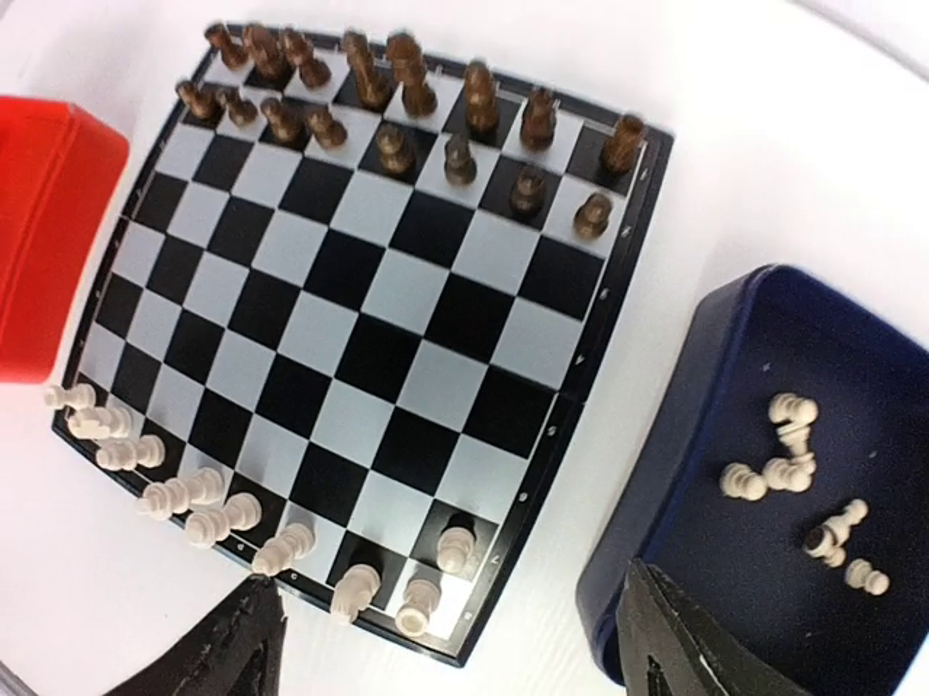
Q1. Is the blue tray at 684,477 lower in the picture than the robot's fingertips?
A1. No

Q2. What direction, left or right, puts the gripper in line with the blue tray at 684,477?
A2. Right

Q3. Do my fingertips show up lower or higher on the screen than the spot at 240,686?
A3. Higher

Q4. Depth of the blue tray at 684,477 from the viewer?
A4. Roughly 16.6 cm

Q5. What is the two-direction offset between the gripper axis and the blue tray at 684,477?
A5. 8.6 cm to the right, 2.8 cm down

